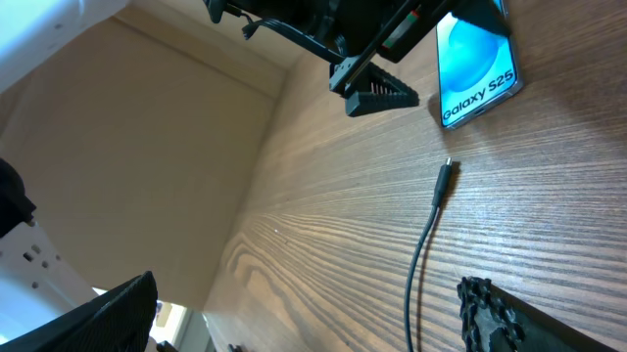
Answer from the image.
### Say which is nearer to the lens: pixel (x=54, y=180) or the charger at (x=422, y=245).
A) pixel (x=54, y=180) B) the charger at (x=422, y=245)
B

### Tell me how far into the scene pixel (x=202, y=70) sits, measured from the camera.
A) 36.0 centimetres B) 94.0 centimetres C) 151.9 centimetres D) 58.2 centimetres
B

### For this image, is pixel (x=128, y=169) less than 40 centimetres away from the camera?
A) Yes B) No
B

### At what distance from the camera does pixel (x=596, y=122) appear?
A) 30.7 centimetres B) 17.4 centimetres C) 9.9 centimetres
B

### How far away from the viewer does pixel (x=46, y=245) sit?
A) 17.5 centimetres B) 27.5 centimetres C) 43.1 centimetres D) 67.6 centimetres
B

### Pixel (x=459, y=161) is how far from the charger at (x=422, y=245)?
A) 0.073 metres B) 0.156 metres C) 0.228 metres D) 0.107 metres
A

